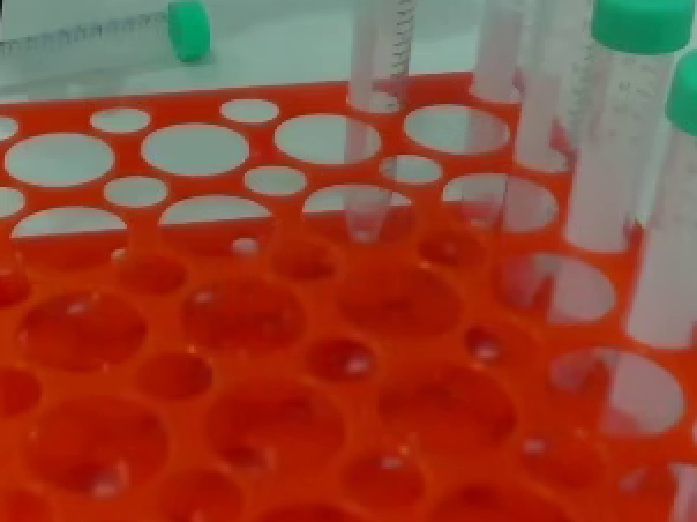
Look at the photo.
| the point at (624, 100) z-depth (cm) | 33 |
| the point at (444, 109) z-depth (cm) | 41 |
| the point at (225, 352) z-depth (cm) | 31 |
